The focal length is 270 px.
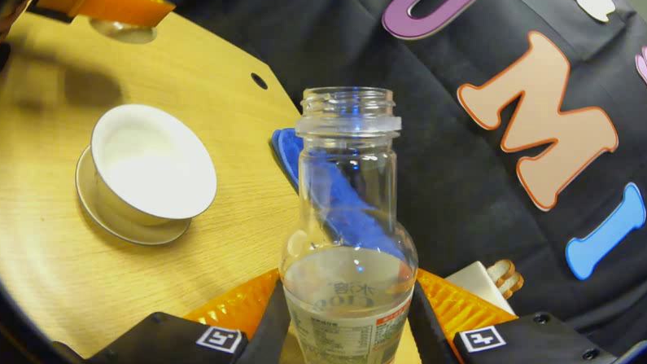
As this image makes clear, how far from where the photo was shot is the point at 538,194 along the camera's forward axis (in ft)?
1.163

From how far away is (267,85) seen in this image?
0.550 m

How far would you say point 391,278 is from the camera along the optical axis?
0.307 feet

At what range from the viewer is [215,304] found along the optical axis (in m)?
0.099

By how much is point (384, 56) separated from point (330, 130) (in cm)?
48.1

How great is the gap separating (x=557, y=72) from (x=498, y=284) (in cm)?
46.0

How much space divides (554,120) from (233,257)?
0.552m

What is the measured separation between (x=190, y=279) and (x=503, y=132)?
50.3 cm

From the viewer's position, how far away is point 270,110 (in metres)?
0.497

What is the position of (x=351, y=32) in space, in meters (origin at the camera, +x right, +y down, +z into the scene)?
(0.054, -0.382, 0.494)

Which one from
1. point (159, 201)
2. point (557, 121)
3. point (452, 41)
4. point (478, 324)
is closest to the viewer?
point (478, 324)

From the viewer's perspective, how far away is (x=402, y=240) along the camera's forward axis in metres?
0.101

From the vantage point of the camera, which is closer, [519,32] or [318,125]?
[318,125]

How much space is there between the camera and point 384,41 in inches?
18.18

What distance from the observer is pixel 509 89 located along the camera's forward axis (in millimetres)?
356

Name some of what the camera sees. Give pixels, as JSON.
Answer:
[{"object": "tilted water bottle", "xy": [347, 239]}, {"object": "open teacup", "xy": [152, 168]}]

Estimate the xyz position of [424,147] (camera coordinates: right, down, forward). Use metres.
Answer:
(0.185, -0.069, 0.447)

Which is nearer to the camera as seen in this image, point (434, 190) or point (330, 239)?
point (330, 239)
